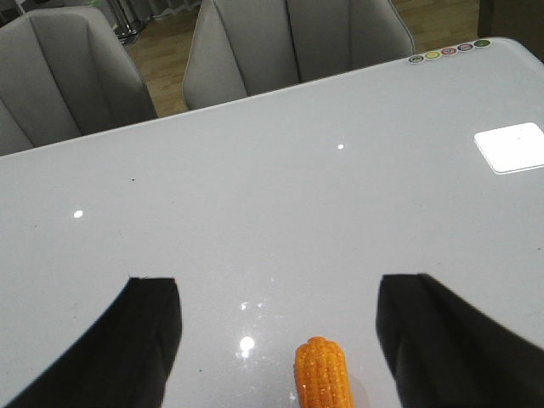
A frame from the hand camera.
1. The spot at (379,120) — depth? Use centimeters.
I'd say 65.7 cm.
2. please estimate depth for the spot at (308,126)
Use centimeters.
I'd say 69.4 cm.
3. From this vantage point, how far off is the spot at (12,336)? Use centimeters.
Close to 51.4 cm.
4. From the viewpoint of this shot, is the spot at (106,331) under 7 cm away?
no
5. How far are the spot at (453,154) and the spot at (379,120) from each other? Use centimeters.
roughly 13.5 cm
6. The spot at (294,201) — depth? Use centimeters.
I'd estimate 56.9 cm.
